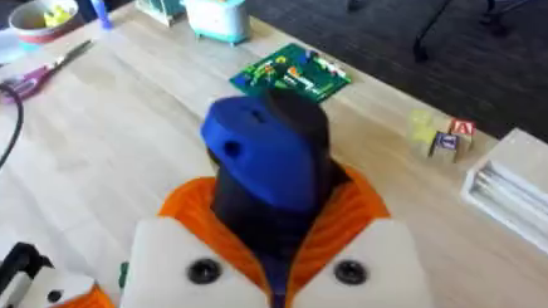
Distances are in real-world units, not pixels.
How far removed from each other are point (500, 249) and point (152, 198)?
481mm

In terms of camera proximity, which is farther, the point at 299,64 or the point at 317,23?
the point at 317,23

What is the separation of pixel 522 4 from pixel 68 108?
8.184ft

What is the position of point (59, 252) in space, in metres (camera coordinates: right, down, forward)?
(-0.294, 0.135, 0.632)

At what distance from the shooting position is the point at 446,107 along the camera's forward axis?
215.6 cm

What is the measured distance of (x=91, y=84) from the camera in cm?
88.1

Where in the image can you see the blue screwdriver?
[268,155]

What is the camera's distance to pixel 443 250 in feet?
1.954

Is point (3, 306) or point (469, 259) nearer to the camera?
point (3, 306)

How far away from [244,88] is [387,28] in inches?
79.23

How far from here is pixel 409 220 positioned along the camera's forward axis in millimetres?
628

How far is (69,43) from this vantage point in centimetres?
98.0

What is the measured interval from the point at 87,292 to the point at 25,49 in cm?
90.2

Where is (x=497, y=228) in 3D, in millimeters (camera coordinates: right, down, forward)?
(294, 98, 612)

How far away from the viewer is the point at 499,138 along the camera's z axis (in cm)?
199.8

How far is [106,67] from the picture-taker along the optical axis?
916 mm

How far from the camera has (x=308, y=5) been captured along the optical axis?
2831 millimetres

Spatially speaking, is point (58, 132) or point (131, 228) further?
point (58, 132)
